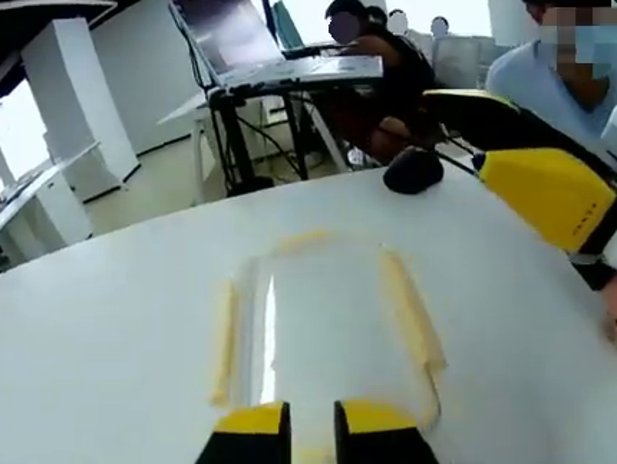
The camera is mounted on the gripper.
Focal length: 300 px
### Camera-to-spot at 343,341 range in cm? Format: JSON
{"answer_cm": 20.5}

### Depth of the spot at 512,392 from the viewer in cm? Format: JSON
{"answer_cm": 13.9}

### Depth check: which is nearer the camera, the spot at 254,20 or the spot at 304,216? Format: JSON
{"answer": "spot at 304,216"}

### Tell me if the spot at 85,98 is nearer to the camera than 600 centimetres. Format: JSON
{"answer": true}

